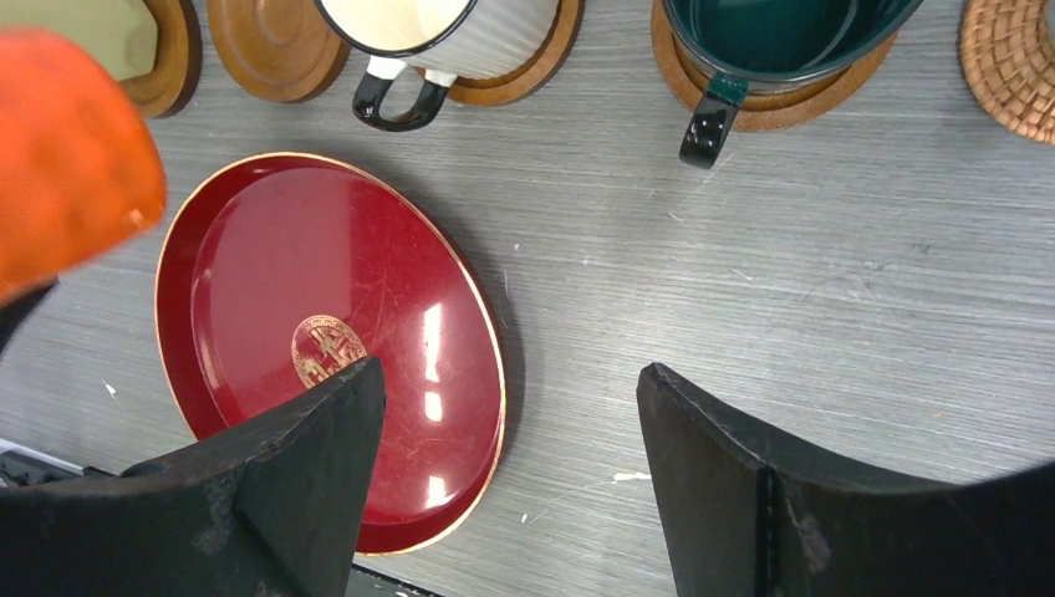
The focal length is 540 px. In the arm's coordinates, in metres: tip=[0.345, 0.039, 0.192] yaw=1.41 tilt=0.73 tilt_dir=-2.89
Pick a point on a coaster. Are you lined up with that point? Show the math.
Coaster: pixel (1005, 40)
Spot straight below the gripper: (617, 273)
Error right in the image ≈ 0.164 m
Error up in the image ≈ 0.113 m
Image right, in the arm's axes = (cos(yaw), sin(yaw)) = (cos(1.41), sin(1.41)) = (0.160, 0.987)
Image up, in the arm's axes = (-sin(yaw), cos(yaw)) = (-0.987, 0.160)
Move = error right × image right + error up × image up = 0.164 × (0.160, 0.987) + 0.113 × (-0.987, 0.160) = (-0.085, 0.180) m
Target = tip + move = (0.345, 0.039) + (-0.085, 0.180) = (0.260, 0.219) m
Length of the move = √((-0.085)² + 0.180²) = 0.199 m
Lined up (within 0.02 m)? 0.199 ≥ 0.02, so no
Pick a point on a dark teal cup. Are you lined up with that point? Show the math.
Dark teal cup: pixel (766, 46)
Spot straight below the gripper: (617, 273)
Error right in the image ≈ 0.070 m
Error up in the image ≈ 0.117 m
Image right, in the arm's axes = (cos(yaw), sin(yaw)) = (cos(1.41), sin(1.41)) = (0.160, 0.987)
Image up, in the arm's axes = (-sin(yaw), cos(yaw)) = (-0.987, 0.160)
Move = error right × image right + error up × image up = 0.070 × (0.160, 0.987) + 0.117 × (-0.987, 0.160) = (-0.104, 0.088) m
Target = tip + move = (0.345, 0.039) + (-0.104, 0.088) = (0.241, 0.127) m
Length of the move = √((-0.104)² + 0.088²) = 0.136 m
Lined up (within 0.02 m)? 0.136 ≥ 0.02, so no
